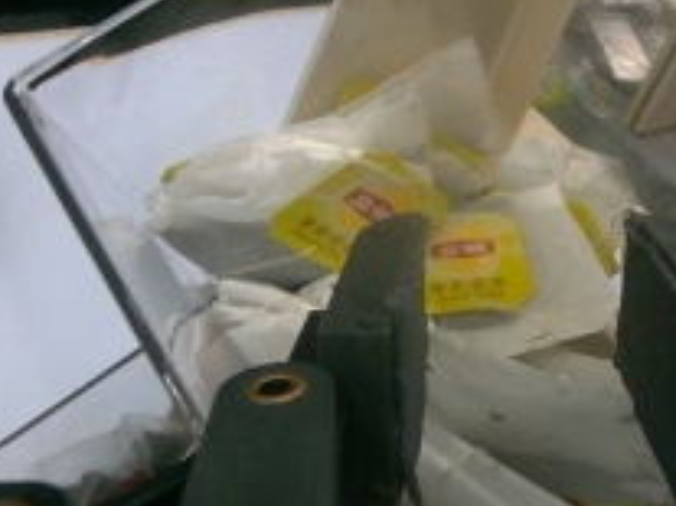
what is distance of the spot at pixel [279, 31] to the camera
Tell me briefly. 16.2 cm or so.
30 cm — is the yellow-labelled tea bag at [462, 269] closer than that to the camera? Yes.
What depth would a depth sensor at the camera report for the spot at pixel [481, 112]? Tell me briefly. Around 18.9 cm.
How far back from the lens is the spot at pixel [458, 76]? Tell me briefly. About 17.8 cm from the camera.
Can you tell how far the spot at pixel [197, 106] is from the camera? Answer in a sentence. That's 16.4 cm.
